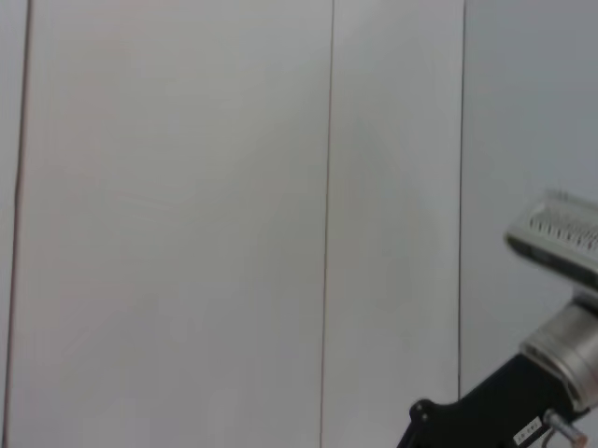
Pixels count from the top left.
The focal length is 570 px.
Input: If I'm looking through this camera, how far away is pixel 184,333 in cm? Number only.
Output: 56.5
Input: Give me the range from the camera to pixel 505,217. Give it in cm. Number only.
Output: 99.5
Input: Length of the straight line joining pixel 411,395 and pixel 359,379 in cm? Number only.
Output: 14.9
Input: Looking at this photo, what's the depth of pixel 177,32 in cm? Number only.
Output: 56.5
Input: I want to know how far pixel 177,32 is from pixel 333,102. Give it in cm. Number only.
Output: 25.9
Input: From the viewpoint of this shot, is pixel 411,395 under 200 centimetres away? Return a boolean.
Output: True
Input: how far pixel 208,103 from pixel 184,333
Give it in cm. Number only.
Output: 23.8
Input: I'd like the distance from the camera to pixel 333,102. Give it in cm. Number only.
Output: 76.2
